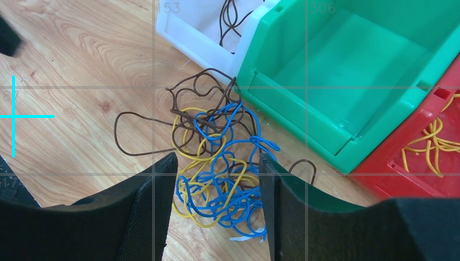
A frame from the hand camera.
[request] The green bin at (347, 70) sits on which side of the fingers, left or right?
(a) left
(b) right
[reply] (b)
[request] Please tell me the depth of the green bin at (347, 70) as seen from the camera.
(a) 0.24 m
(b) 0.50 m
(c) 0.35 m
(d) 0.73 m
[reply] (a)
